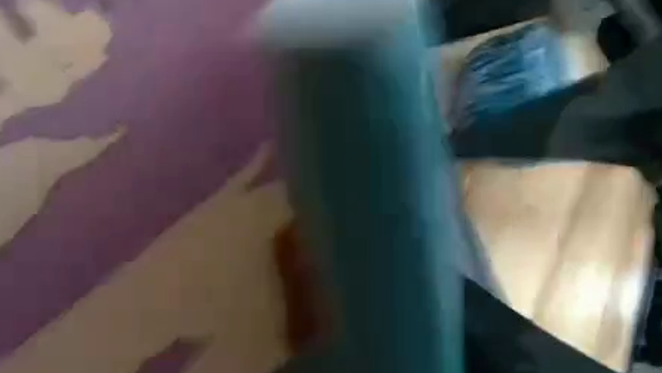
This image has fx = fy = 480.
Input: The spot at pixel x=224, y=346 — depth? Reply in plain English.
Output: 5.2 in, roughly.
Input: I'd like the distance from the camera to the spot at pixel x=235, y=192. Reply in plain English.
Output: Around 5.6 in.
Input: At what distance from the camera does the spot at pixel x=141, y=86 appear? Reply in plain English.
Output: Around 5.0 in.
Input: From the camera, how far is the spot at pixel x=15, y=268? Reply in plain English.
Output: It's about 4.1 in away.
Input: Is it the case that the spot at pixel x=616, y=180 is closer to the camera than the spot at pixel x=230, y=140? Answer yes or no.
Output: No
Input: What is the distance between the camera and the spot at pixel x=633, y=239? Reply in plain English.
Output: 14.6 in.
